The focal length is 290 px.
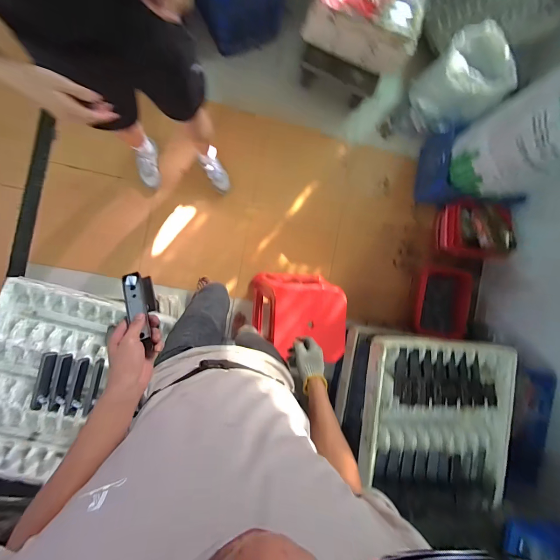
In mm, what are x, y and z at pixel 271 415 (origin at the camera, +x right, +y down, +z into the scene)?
(-12, 195, 415)

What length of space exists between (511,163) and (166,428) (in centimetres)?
148.5

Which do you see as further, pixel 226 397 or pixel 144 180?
pixel 144 180

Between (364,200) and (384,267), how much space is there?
401 mm

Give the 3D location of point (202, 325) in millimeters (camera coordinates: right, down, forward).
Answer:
(-206, 122, 763)

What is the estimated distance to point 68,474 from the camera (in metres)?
0.393

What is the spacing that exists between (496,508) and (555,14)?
6.752ft

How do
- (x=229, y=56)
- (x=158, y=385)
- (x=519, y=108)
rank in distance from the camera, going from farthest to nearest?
(x=229, y=56) → (x=519, y=108) → (x=158, y=385)

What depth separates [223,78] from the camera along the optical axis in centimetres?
152.8

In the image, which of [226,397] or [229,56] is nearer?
[226,397]

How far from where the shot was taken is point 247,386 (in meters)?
0.476

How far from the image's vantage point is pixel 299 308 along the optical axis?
1.099 m

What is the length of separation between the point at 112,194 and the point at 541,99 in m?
1.779

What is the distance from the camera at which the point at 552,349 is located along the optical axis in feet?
3.908

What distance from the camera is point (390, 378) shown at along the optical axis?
0.934 m

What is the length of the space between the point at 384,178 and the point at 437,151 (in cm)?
28.7

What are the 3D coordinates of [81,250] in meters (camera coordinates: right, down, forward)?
(-0.938, -0.140, 1.359)

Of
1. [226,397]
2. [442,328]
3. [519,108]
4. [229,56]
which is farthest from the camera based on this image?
[442,328]

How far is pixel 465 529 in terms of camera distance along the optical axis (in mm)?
927

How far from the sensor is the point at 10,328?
0.827 m

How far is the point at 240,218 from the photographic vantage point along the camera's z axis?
1499mm

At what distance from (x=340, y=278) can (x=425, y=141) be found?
88.3 centimetres

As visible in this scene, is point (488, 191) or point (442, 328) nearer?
point (488, 191)
